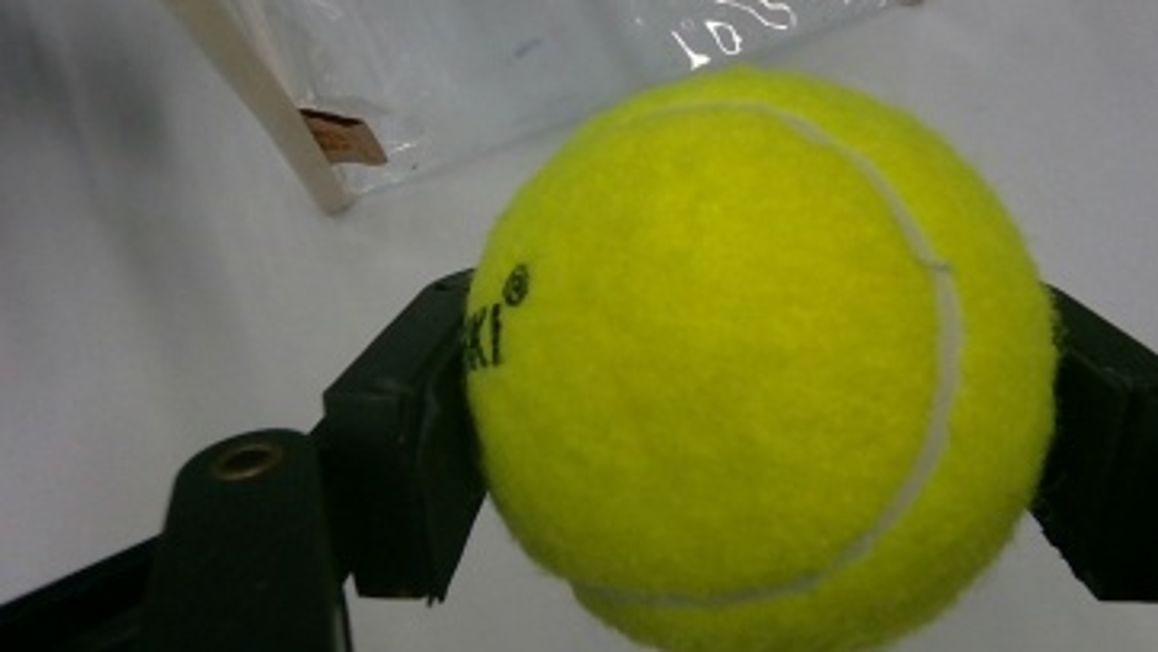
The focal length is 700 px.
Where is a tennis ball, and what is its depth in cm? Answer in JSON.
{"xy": [759, 343], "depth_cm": 5.9}
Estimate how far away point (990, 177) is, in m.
0.27
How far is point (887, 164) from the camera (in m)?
0.07
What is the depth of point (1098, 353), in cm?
7.5
